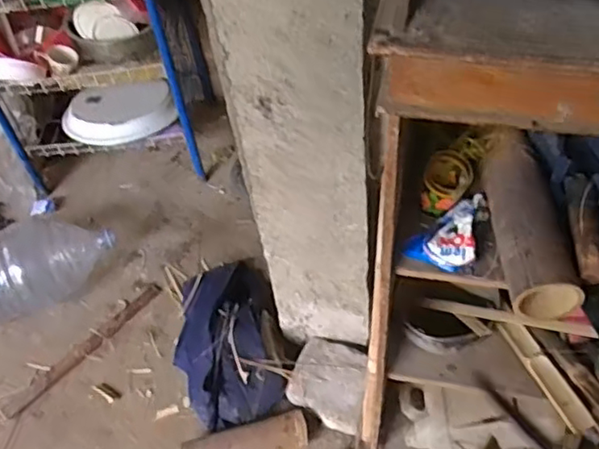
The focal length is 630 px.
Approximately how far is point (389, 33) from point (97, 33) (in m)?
1.31

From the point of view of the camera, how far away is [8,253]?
1.67 metres

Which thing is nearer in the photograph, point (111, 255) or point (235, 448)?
point (235, 448)

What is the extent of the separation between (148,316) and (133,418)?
0.29 metres

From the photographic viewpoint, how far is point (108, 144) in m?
1.95

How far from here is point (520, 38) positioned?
59.3 cm

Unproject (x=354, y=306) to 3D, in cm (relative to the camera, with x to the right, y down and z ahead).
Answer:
(12.8, 19.2, 146.0)

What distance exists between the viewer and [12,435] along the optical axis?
157.0 centimetres

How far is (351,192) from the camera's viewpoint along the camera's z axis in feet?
3.76

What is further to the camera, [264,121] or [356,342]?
[356,342]

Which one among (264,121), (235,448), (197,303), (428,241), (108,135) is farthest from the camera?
(108,135)

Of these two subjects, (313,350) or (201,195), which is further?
(201,195)

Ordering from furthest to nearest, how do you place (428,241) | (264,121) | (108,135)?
(108,135)
(264,121)
(428,241)

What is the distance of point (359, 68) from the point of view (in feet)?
3.09

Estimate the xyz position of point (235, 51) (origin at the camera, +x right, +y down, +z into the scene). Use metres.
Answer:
(-0.096, -0.260, 0.950)

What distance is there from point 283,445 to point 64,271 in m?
0.78

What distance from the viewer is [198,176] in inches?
80.36

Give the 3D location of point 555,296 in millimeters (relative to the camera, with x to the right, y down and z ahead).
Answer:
(329, 92, 799)

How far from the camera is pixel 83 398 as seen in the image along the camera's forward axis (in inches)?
63.14

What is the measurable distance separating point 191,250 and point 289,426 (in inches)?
25.88

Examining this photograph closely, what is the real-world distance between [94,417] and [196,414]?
280mm

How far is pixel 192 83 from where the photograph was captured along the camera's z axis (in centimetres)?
204.3

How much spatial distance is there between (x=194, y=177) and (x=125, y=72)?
44.5cm
